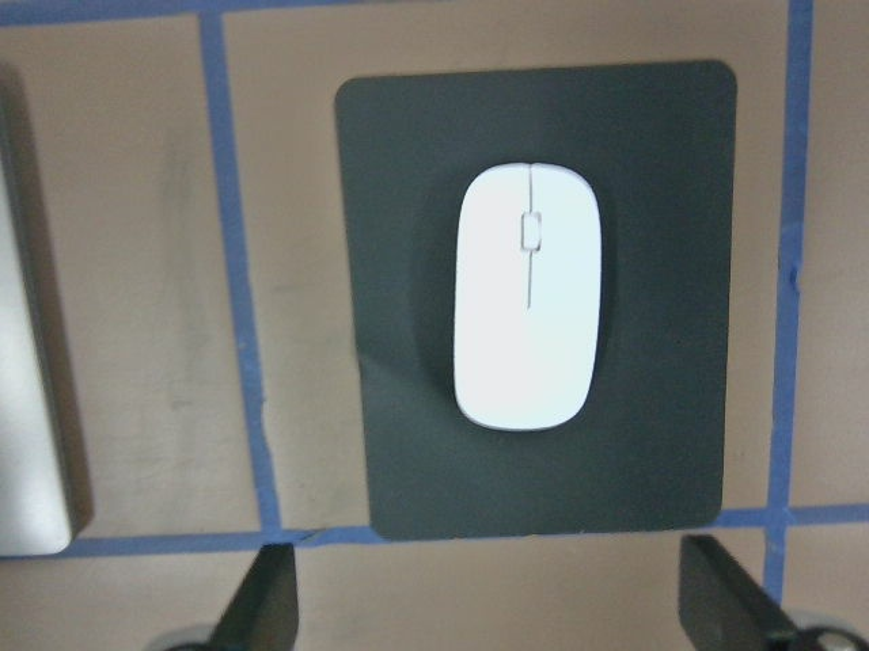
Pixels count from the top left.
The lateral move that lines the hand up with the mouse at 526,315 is 23 mm to the right.
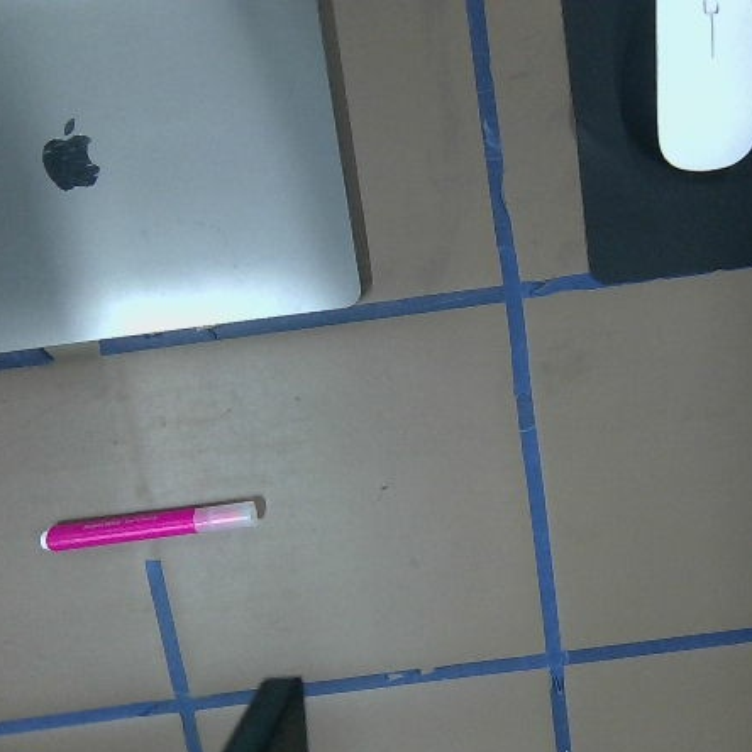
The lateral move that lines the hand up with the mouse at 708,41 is 107 mm to the right.
